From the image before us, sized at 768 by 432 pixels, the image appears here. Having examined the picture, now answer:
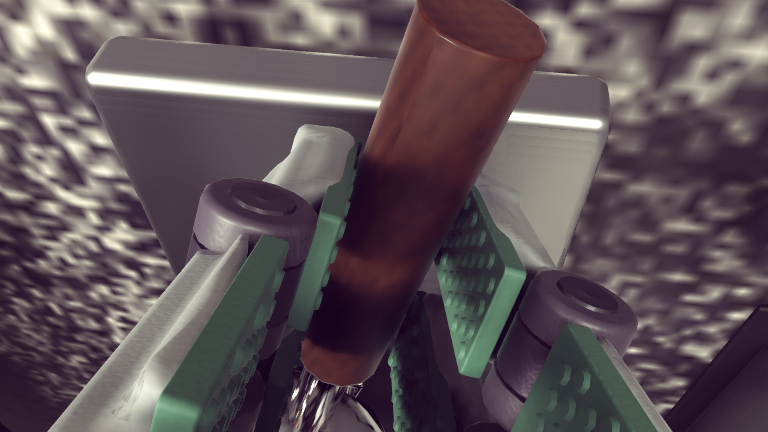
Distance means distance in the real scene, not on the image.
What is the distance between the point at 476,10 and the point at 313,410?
0.381 ft

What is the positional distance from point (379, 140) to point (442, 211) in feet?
0.057

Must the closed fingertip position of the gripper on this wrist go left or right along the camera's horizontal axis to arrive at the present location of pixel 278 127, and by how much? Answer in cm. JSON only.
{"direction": "left", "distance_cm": 2.3}

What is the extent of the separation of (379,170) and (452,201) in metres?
0.014

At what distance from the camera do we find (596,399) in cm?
7.3

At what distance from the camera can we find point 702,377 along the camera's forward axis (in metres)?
0.262

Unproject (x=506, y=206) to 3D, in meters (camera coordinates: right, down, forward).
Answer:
(0.023, -0.002, 0.120)

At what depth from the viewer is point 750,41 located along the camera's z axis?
0.147m

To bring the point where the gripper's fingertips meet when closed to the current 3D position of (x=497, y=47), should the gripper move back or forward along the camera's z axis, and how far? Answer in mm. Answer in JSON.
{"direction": "back", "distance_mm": 33}

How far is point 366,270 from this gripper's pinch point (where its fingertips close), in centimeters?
0.5

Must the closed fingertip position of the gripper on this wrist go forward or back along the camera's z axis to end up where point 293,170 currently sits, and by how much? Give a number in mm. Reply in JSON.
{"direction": "back", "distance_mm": 24}

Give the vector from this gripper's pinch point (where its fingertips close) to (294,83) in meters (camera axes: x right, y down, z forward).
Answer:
(-0.018, -0.045, 0.014)

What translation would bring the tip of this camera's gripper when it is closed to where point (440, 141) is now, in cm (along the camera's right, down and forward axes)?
(1.1, -2.8, -2.4)

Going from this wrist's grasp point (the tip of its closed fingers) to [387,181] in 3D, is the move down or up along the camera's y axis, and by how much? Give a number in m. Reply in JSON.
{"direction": "up", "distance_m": 0.022}

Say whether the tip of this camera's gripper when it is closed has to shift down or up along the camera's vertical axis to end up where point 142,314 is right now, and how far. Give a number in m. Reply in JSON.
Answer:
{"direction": "down", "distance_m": 0.030}

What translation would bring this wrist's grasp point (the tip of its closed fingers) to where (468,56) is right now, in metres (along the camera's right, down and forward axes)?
(0.014, -0.039, -0.034)

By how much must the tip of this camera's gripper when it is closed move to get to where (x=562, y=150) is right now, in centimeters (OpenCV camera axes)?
(4.1, -3.0, 1.3)

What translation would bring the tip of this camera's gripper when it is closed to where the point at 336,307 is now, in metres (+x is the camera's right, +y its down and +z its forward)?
(-0.008, 0.004, 0.010)

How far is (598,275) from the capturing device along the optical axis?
223mm

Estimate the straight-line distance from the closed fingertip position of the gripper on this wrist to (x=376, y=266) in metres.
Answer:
0.006
